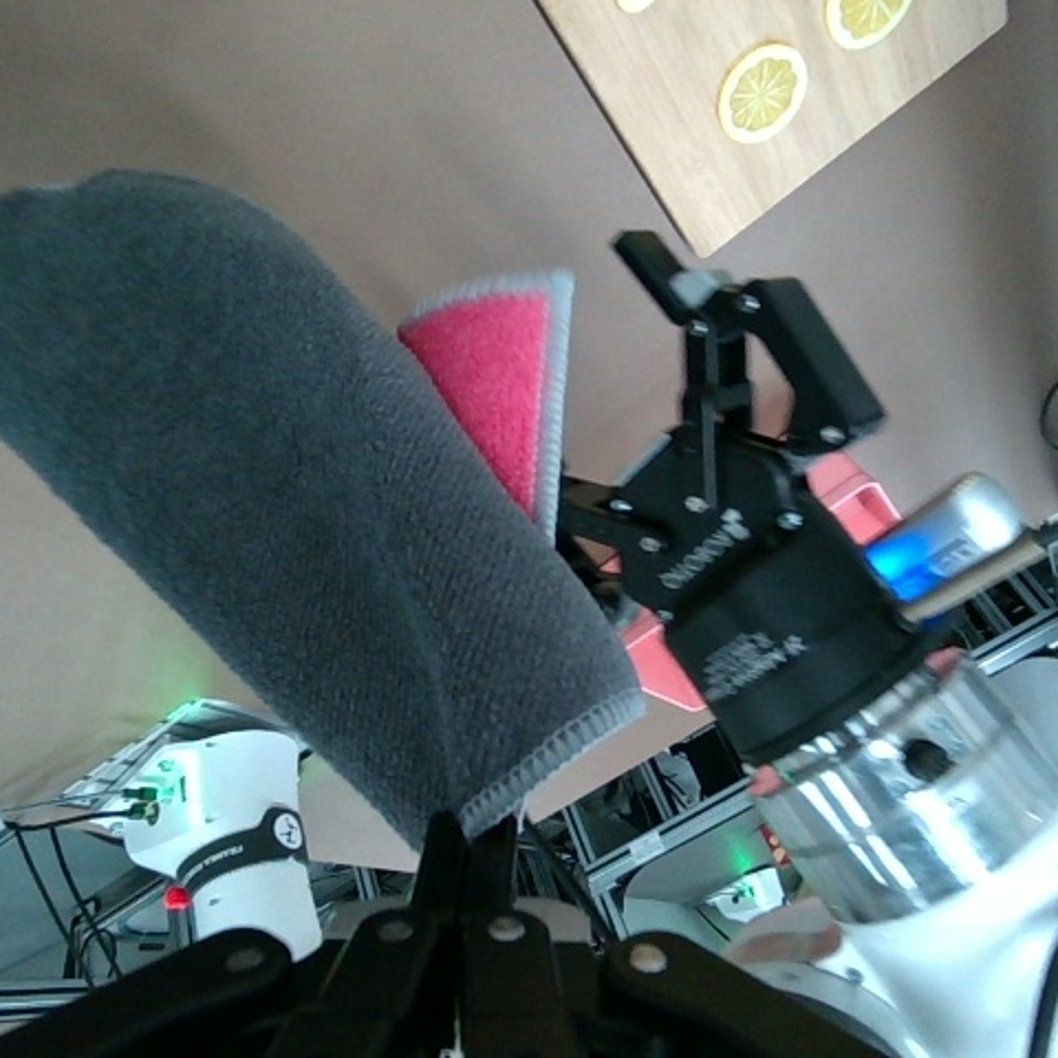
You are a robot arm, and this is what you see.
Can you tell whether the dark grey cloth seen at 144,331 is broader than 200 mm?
No

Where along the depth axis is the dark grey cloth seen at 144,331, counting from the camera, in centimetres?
Looks like 19.3 cm.

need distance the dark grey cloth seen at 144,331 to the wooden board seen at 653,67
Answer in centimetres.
~42.6 cm

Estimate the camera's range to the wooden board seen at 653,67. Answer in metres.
Around 0.508 m.

